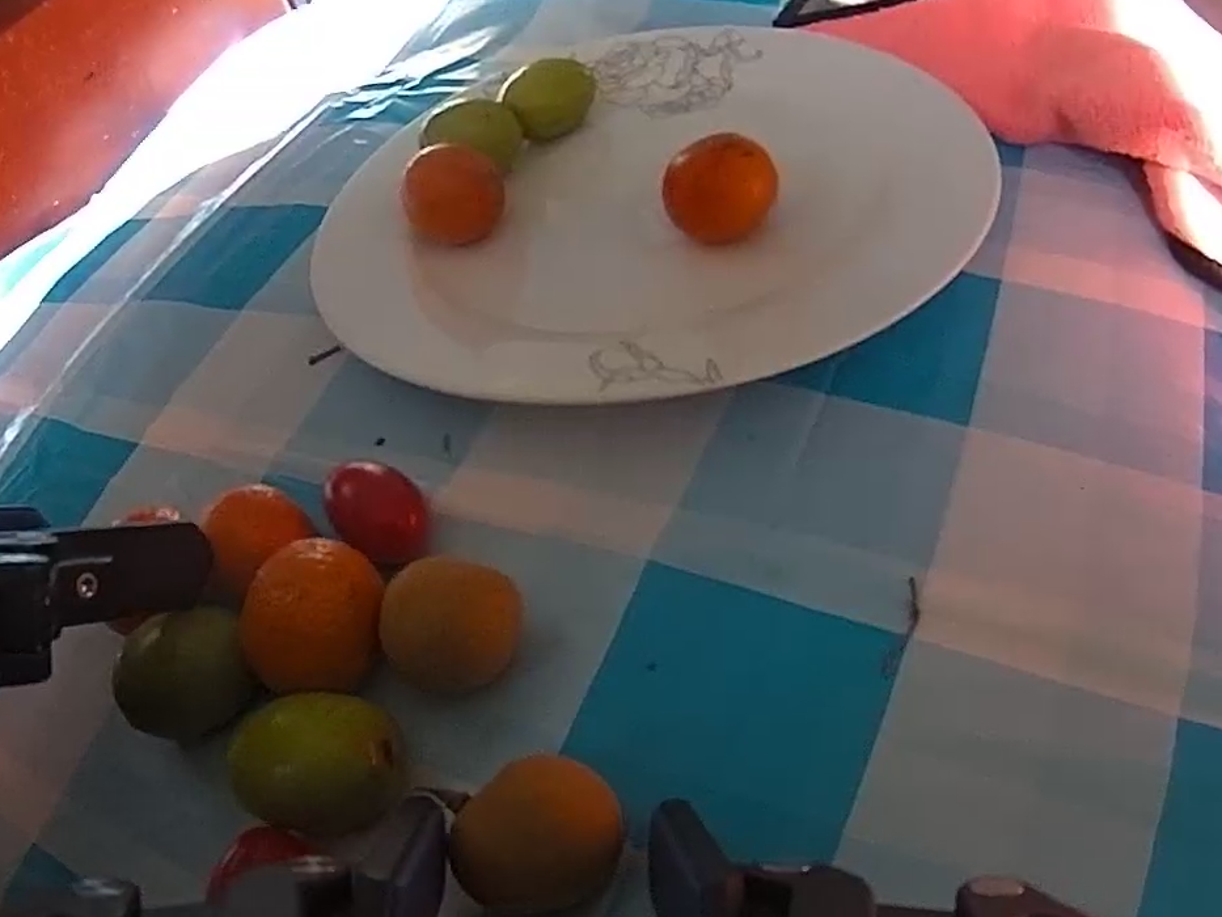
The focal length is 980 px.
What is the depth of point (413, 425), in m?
0.249
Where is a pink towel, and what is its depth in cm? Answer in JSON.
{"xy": [1133, 81], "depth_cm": 20.9}
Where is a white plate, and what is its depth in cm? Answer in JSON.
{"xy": [588, 300], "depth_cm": 25.3}
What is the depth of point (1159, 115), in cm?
20.1
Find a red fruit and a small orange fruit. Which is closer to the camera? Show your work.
Red fruit: at (376, 507), depth ≈ 21.4 cm
Small orange fruit: at (311, 607), depth ≈ 19.1 cm
Comparison: 19.1 < 21.4
Closer: small orange fruit
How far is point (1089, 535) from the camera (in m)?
0.182
